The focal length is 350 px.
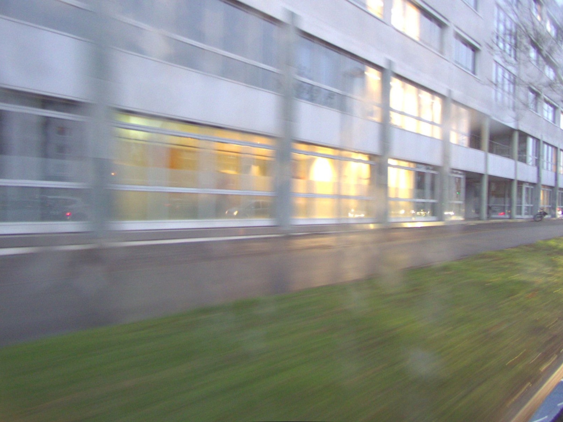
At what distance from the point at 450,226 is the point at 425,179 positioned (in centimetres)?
386

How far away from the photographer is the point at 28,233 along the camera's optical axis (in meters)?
7.32

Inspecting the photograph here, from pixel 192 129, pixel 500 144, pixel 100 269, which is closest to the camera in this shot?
pixel 100 269

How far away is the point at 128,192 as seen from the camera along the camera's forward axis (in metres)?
8.59

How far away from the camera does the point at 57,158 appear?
769 centimetres

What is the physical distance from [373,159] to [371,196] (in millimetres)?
1633

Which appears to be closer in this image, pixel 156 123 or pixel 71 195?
pixel 71 195

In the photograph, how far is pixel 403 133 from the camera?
50.8ft

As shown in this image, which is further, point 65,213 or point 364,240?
point 364,240

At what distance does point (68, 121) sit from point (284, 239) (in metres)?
5.99

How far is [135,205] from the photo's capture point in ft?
28.5

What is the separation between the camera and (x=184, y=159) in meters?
16.8

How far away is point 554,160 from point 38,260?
37695mm

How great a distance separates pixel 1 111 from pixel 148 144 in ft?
21.9

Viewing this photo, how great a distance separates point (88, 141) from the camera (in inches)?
307

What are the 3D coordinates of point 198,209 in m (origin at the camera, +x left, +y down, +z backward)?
(2.28, -0.05, -9.74)

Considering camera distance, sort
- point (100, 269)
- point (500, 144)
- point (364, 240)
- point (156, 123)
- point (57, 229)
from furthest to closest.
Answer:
point (500, 144), point (156, 123), point (364, 240), point (57, 229), point (100, 269)

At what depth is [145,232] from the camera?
27.7 feet

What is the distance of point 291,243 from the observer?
9.27 m

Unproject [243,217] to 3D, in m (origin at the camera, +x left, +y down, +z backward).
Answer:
(1.14, 0.19, -10.59)

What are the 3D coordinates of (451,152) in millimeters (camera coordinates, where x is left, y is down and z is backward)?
(-8798, -2908, -17783)

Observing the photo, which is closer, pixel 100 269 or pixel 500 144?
pixel 100 269

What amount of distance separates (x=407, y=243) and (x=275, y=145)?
495 cm
